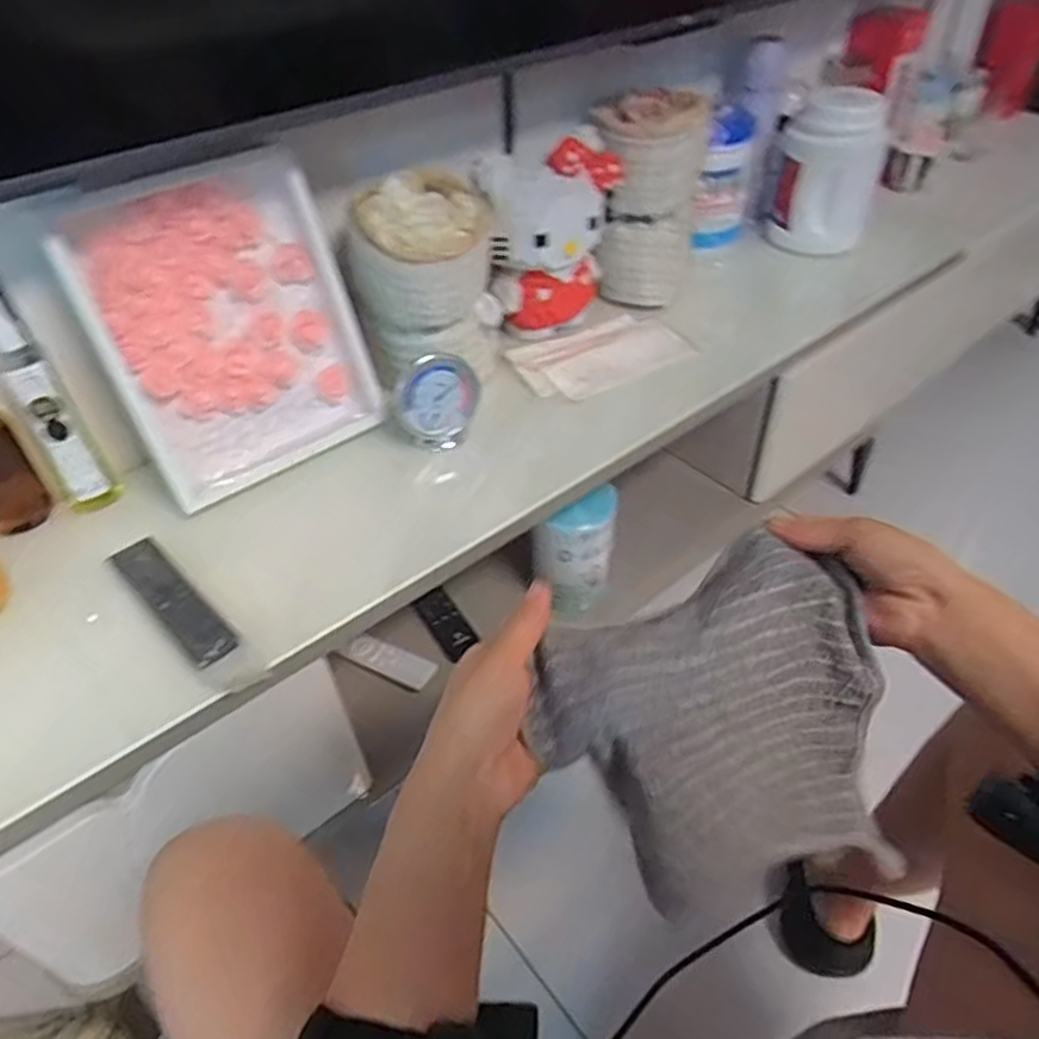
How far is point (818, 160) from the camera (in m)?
1.00
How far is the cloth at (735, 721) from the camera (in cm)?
44.6
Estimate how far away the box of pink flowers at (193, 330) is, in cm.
71.0
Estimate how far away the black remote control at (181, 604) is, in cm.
62.1
